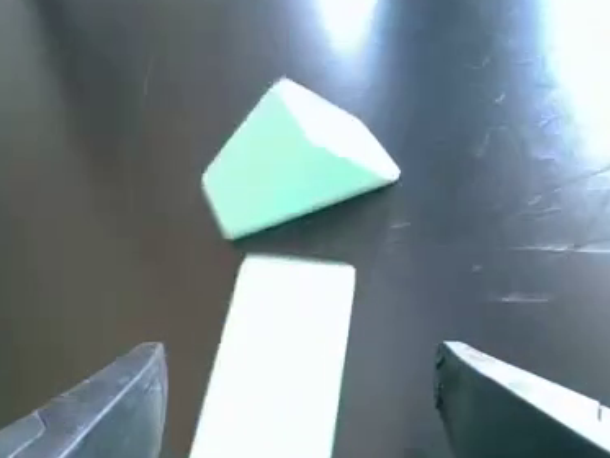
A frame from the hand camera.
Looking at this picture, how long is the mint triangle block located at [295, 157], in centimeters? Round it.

6 centimeters or so.

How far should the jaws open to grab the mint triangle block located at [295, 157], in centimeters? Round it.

4 centimeters or so.

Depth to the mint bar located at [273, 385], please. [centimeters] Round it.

The depth is 12 centimeters.

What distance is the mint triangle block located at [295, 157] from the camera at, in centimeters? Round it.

I'd say 16 centimeters.

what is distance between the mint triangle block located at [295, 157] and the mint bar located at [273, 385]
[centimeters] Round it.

It's about 7 centimeters.

